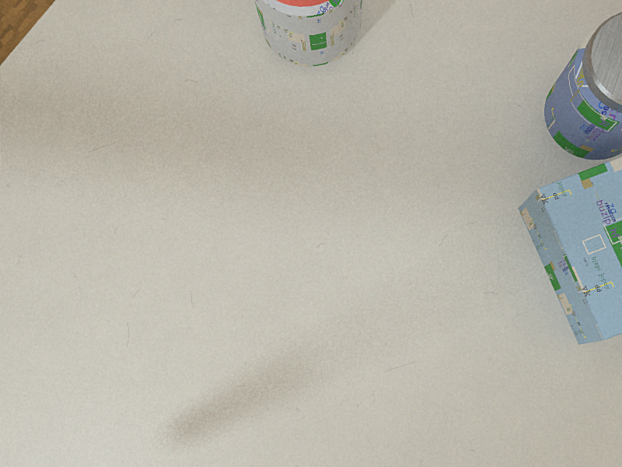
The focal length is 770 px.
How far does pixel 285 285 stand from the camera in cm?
58.8

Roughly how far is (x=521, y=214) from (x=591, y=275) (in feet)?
0.285

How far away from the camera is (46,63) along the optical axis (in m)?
0.635

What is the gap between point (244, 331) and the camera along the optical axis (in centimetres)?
58.3

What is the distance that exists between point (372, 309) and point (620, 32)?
0.843ft

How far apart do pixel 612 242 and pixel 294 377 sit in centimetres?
24.6

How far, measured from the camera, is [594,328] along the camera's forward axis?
52.0cm

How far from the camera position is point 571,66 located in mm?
524

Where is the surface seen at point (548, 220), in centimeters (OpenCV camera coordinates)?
(16.4, -0.9, 53.0)

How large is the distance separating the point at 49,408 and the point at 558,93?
1.458 feet

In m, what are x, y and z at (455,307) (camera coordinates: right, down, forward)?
(0.109, 0.056, 0.578)

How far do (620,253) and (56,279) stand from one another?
41.7 cm

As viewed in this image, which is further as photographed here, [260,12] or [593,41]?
[260,12]

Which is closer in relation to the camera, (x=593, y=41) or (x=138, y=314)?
(x=593, y=41)

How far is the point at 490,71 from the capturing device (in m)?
0.613

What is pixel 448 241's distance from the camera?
58.8cm

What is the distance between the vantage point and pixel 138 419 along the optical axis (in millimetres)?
575

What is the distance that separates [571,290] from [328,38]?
0.254 m

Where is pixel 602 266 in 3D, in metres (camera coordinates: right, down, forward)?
(0.196, 0.022, 0.517)

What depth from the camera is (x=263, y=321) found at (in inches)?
22.98
